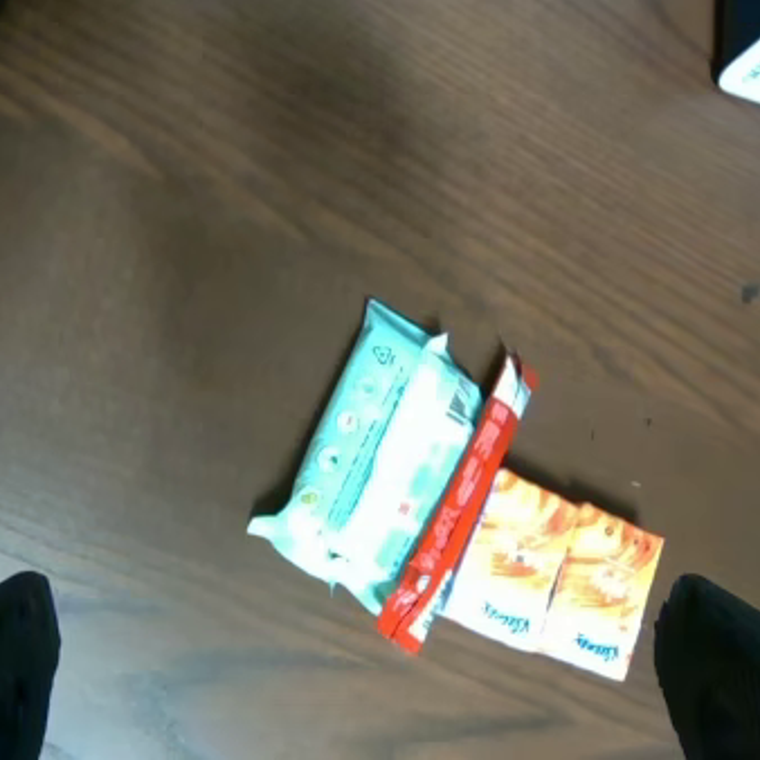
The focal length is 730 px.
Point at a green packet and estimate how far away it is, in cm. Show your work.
Location: (399, 421)
Opposite edges: (311, 575), (440, 335)
Size in pixels = sqrt((440 - 311)^2 + (575 - 335)^2) = 272 px
Real size: about 12.9 cm
Distance from the camera = focal length * real size / size in pixels = 730 * 12.9 / 272 = 34.6 cm
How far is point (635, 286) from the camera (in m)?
0.417
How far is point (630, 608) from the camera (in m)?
0.360
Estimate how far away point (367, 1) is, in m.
0.384
